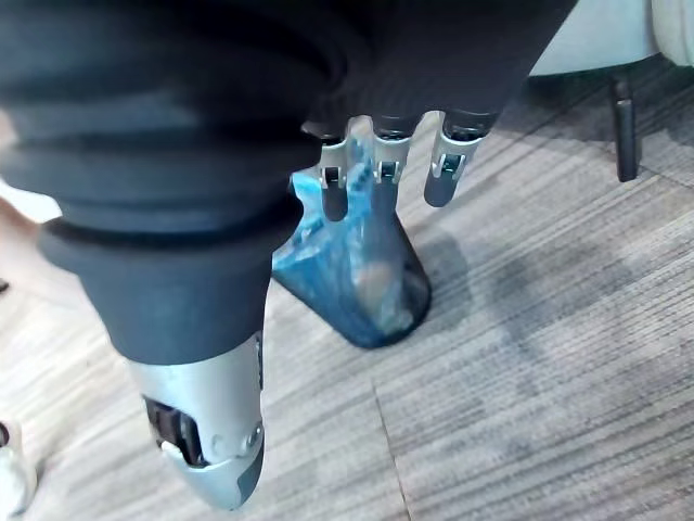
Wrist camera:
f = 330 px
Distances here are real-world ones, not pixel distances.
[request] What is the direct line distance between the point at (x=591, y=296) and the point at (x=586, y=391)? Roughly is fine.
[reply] 11 centimetres
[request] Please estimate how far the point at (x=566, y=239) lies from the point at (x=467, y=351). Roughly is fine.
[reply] 20 centimetres
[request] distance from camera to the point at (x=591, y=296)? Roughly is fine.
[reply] 38 centimetres
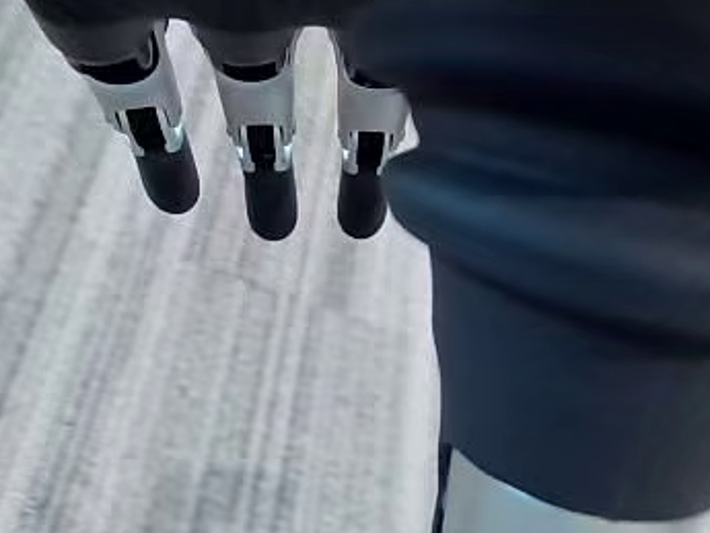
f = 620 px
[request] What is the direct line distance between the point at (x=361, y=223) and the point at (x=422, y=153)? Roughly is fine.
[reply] 11 centimetres
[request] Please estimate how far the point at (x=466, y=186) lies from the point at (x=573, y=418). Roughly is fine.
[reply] 3 centimetres
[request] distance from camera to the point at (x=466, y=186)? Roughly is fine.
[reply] 6 centimetres
